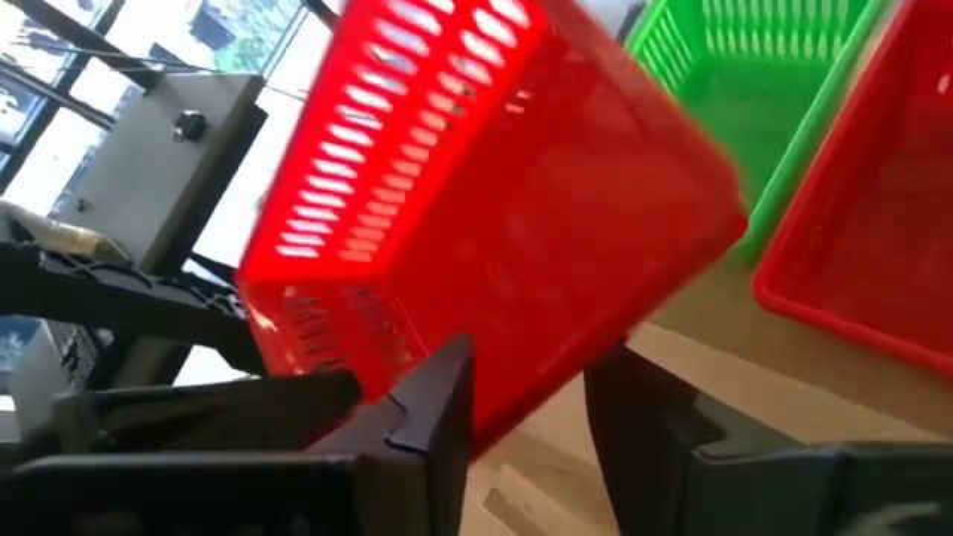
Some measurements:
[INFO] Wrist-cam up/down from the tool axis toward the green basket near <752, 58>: up
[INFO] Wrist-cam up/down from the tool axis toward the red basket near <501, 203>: up
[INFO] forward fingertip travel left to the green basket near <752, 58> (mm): 233
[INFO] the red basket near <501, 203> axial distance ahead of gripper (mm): 75
